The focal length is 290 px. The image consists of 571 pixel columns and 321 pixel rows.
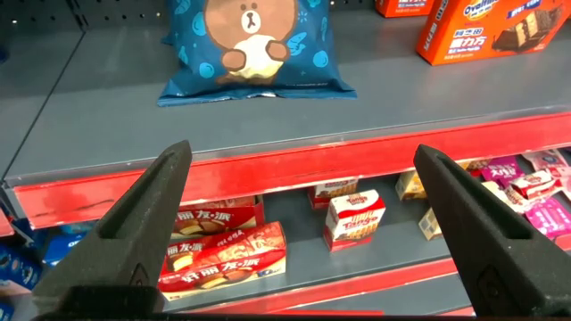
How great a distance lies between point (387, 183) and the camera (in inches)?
28.58

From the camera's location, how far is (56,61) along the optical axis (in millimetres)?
361

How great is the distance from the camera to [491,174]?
2.347ft

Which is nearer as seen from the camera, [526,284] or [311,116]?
[526,284]

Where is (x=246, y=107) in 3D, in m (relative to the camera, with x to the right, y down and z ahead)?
(-0.041, -0.053, 0.305)

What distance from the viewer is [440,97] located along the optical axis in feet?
1.067

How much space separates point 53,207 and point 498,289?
0.302 metres

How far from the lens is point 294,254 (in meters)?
0.606

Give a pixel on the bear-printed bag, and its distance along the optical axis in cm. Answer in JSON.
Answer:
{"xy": [254, 45], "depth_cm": 26.7}

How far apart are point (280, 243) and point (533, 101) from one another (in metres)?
0.398

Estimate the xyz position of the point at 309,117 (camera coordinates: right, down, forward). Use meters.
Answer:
(0.023, -0.042, 0.300)

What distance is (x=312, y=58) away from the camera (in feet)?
0.942

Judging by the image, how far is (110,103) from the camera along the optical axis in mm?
306

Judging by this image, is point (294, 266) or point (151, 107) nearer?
point (151, 107)

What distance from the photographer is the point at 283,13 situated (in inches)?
10.35

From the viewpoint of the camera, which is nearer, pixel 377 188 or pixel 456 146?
pixel 456 146

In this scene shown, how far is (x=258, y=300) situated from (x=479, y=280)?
545 millimetres

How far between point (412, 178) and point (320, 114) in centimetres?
43.9
